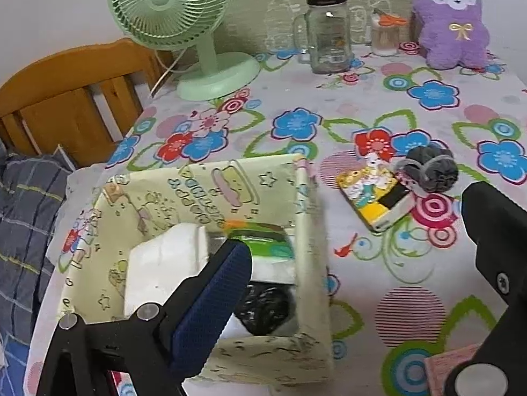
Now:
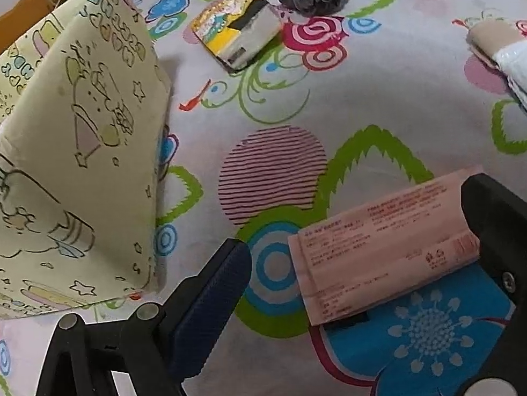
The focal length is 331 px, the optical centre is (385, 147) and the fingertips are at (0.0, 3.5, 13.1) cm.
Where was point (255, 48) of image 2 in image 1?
[394, 219]
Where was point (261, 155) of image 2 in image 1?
[402, 305]
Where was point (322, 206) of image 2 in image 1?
[442, 342]
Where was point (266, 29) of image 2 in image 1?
[405, 208]
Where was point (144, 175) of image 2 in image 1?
[319, 304]
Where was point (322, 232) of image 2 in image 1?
[444, 358]
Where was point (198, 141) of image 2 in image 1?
[356, 286]
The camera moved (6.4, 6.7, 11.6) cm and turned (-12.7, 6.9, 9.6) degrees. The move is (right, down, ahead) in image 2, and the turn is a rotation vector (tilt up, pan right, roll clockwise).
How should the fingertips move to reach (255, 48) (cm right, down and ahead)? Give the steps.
Match in image 1: (394, 219)
Lens distortion: too large to triangulate
Depth ≈ 20.3 cm
Right of the camera ≈ -8.8 cm
Down from the camera ≈ -6.7 cm
From the fingertips = (right, down, depth) - fingertips = (-8.8, -6.7, 20.3) - (0.0, 3.5, 13.1) = (-8.8, -10.2, 7.2) cm
If I closed now, would that point be between the fingertips? no
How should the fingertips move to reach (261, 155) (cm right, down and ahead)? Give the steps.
Match in image 1: (402, 305)
Lens distortion: too large to triangulate
Depth ≈ 16.3 cm
Right of the camera ≈ -6.5 cm
Down from the camera ≈ 0.4 cm
From the fingertips = (right, down, depth) - fingertips = (-6.5, 0.4, 16.3) - (0.0, 3.5, 13.1) = (-6.5, -3.1, 3.2) cm
If I closed now, would that point be between the fingertips? no
